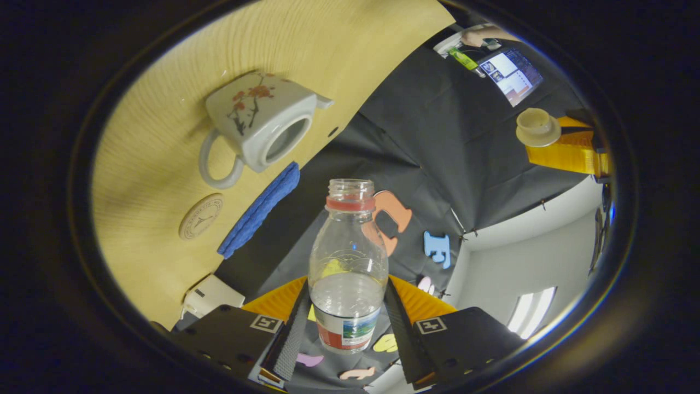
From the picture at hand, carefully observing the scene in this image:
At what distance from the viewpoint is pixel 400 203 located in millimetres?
1021

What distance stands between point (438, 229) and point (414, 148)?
702 millimetres

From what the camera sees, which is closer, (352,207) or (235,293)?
(352,207)

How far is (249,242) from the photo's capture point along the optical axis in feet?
1.895

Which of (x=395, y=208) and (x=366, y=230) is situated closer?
(x=366, y=230)

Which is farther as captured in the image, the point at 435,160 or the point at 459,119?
the point at 435,160

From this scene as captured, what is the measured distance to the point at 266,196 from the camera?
0.430 meters

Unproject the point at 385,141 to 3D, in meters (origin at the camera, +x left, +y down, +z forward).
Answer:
(-0.223, -0.438, 1.064)

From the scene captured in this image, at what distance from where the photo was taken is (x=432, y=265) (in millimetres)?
1081

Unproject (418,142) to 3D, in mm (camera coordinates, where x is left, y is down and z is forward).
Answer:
(-401, -393, 934)

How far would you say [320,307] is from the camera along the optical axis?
0.106 metres

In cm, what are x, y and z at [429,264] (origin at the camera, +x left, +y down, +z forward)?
(-54.6, 49.3, 106.5)

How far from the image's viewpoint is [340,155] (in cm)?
86.4

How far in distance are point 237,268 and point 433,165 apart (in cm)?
123.4

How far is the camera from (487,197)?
104.5cm

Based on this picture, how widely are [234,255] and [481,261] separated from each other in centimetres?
312.4

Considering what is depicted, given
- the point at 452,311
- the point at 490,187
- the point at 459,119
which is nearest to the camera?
the point at 452,311

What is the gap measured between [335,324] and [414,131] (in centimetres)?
102.2

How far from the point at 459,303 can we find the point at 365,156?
2.655 metres

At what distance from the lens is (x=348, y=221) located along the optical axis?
0.111m

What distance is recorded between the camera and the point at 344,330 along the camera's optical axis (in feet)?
0.339

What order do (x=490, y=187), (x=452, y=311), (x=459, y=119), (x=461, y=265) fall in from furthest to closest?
(x=461, y=265), (x=490, y=187), (x=459, y=119), (x=452, y=311)

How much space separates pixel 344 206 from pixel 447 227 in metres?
1.427
